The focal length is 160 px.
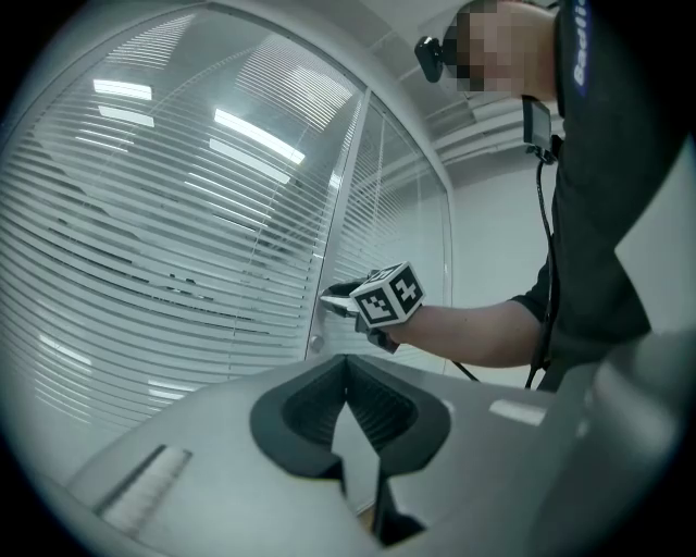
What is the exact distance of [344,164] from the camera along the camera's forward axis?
1.516 feet

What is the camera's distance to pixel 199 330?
227mm

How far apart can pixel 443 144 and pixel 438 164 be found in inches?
9.36

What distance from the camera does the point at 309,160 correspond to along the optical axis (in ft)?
1.269

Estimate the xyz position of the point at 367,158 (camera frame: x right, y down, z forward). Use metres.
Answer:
(0.070, -0.440, 0.533)

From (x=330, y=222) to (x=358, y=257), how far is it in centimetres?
12.9

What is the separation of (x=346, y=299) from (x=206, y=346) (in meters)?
0.278

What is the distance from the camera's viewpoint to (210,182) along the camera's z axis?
0.239m

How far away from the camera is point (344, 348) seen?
42.2 centimetres

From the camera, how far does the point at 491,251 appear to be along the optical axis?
0.905 m

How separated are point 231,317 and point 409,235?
677 mm

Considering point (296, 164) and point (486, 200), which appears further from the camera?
point (486, 200)

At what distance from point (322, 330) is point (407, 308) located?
0.239 meters

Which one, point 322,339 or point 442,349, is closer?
point 442,349

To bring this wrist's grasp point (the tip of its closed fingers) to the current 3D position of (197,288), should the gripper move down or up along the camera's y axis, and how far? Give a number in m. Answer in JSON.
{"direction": "up", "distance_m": 0.031}

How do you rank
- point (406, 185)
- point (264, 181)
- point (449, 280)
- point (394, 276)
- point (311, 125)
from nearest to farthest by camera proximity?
point (394, 276) < point (264, 181) < point (311, 125) < point (406, 185) < point (449, 280)

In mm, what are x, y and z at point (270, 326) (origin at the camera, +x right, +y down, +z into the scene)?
(-163, 106, 316)

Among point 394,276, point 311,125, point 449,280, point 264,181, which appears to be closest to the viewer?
point 394,276

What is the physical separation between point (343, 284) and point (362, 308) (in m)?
0.132

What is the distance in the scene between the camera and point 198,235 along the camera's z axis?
23.3 centimetres

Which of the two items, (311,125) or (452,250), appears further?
(452,250)

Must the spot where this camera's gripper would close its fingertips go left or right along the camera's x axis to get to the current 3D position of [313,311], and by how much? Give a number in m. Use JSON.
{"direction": "left", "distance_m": 0.088}

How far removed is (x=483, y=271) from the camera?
36.10 inches

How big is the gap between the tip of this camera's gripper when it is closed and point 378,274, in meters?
0.160

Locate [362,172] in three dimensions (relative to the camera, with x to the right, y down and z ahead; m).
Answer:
(0.050, -0.359, 0.511)

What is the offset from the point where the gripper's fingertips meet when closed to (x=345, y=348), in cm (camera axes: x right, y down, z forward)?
(-1.6, 14.4, 31.5)

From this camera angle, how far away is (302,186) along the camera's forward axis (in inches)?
14.77
